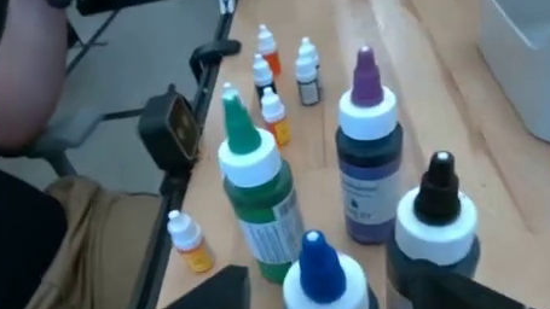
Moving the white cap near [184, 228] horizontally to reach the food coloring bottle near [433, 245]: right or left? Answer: right
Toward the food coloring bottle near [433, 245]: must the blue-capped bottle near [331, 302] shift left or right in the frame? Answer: right
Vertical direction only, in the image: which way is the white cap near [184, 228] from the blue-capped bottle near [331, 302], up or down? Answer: up
